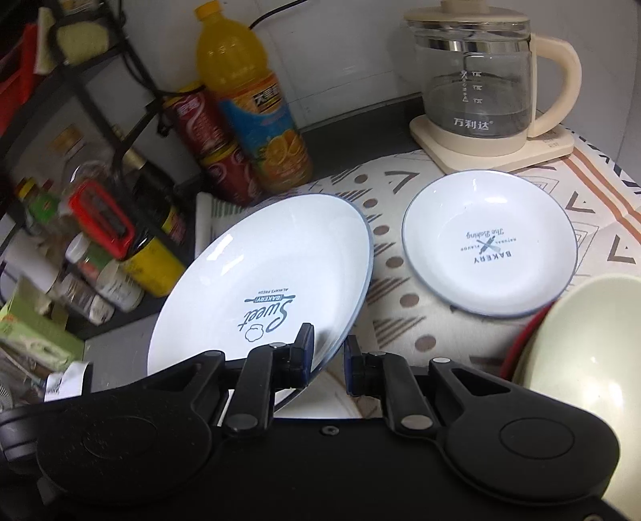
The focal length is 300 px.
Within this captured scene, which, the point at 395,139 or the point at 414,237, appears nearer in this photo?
the point at 414,237

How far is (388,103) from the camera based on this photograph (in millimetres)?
421

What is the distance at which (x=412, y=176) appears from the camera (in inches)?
14.10

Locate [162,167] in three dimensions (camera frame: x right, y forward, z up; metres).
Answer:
(-0.255, 0.386, 0.147)

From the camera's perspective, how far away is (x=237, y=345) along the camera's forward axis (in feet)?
0.633

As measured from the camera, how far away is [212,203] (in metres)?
0.368

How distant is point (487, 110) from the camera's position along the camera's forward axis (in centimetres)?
26.3

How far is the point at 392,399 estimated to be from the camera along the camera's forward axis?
6.6 centimetres

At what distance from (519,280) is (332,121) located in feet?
1.155

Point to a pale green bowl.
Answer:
(585,348)

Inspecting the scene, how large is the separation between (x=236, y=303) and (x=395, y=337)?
136 millimetres

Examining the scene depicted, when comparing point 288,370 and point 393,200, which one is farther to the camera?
point 393,200

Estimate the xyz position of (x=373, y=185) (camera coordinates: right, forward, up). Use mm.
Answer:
(56, 372, 102)

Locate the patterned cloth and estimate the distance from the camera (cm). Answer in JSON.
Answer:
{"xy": [405, 304], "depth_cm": 26.7}

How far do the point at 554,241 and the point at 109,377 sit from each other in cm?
58.3

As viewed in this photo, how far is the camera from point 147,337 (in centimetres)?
34.6

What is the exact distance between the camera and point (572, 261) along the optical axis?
20.3 cm

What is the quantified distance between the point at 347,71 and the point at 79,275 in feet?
1.692

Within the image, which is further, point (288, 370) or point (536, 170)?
point (536, 170)
